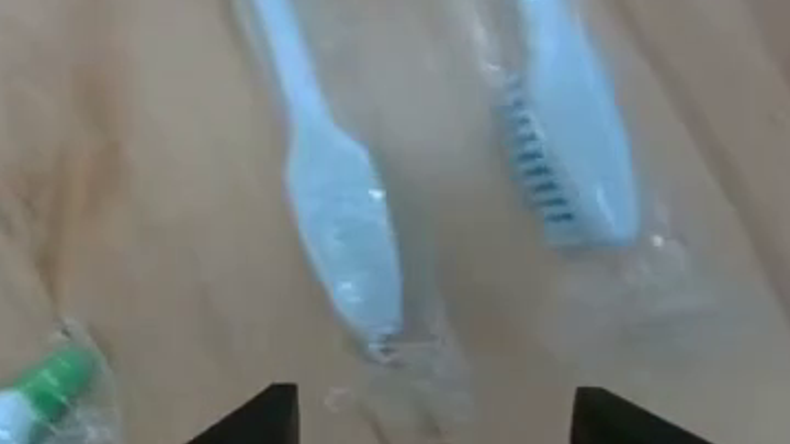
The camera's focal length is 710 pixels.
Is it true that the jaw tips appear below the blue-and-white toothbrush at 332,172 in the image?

yep

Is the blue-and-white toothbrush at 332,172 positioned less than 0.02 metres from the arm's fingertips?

nope

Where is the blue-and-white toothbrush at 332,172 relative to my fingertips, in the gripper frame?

0.017 metres left / 0.033 metres up / 0.023 metres forward

